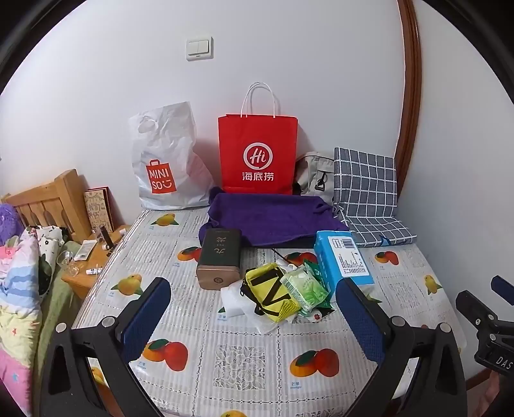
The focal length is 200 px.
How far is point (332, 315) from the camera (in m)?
0.319
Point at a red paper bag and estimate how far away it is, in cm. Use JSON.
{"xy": [257, 145], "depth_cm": 53.8}
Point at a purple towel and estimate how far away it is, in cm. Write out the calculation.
Location: (268, 220)
Opposite edges: (208, 214), (345, 225)
Size in the image = sqrt((345 - 208)^2 + (225 - 214)^2) = 137 px
True size ≈ 37.1 cm
Depth = focal length * true size / size in the image = 200 * 37.1 / 137 = 54.2 cm
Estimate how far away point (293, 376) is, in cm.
23.0
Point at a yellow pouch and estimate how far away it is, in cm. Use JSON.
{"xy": [263, 280], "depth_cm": 34.0}
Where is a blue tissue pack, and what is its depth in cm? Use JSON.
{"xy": [340, 259], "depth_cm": 35.9}
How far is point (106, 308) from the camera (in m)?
0.294
